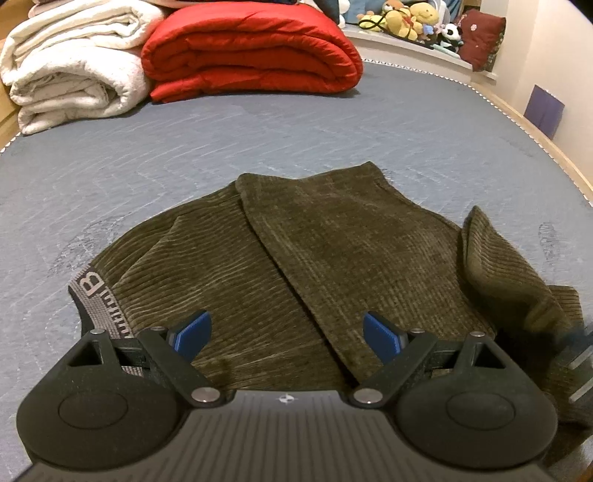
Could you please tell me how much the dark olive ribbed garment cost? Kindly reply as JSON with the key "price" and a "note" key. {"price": null, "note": "The price can't be told from the photo."}
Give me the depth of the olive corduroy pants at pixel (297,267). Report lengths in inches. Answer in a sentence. I'd say 11.1 inches.
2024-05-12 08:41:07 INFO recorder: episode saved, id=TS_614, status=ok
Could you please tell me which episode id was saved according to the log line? The saved episode id is TS_614.
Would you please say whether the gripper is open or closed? It is open.
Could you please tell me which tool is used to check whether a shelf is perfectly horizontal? A spirit level.
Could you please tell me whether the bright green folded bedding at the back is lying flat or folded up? The brightly coloured bedding at the back is red, not green, and it is folded up.
